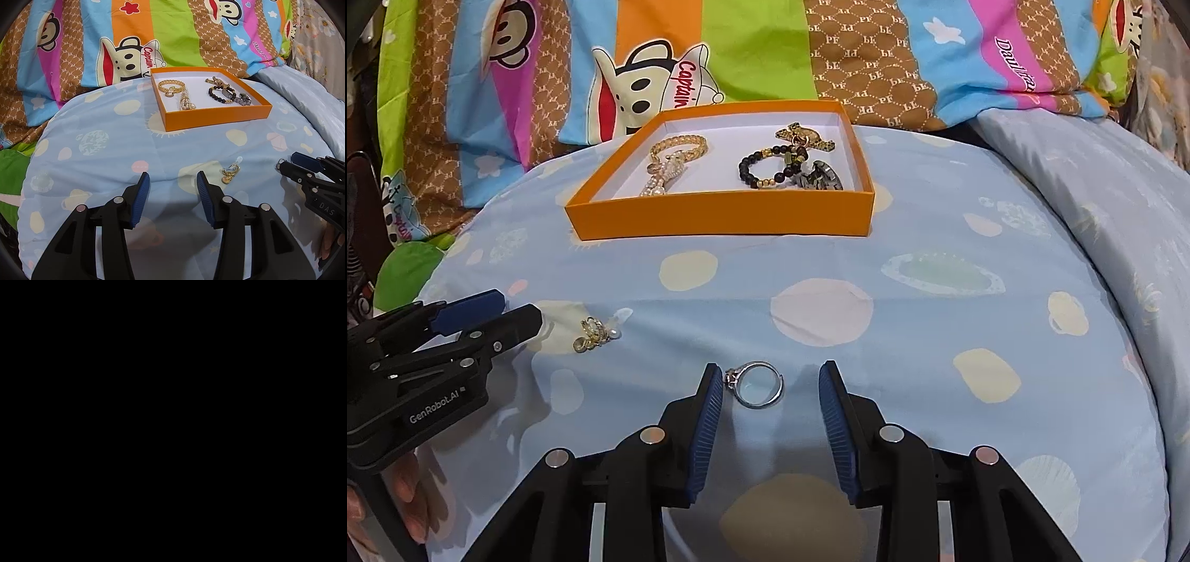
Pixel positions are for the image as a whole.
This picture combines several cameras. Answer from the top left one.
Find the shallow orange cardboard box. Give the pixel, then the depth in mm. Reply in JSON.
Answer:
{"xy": [218, 118], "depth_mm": 184}

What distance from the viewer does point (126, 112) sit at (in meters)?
0.213

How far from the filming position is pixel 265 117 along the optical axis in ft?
0.685

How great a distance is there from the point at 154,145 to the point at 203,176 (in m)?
0.078

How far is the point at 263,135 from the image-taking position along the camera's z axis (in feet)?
0.588

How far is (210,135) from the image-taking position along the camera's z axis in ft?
0.586

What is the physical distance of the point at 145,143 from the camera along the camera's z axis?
0.556ft

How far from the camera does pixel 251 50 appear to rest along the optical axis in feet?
1.290

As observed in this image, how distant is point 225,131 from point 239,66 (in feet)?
1.052

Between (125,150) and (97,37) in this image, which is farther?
(97,37)

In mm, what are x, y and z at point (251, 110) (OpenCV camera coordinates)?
(131, -49, 188)

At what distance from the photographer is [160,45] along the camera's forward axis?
332 mm

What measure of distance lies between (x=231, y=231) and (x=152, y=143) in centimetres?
13.8

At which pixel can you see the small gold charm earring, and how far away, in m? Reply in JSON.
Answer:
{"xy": [230, 173], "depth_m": 0.137}

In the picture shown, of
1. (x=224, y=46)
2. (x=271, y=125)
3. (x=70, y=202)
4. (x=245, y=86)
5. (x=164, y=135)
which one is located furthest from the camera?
(x=224, y=46)

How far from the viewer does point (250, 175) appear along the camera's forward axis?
135 millimetres

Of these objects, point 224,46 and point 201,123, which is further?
point 224,46

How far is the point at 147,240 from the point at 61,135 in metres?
0.221

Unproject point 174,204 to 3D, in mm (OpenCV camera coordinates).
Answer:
(2, 62, 118)
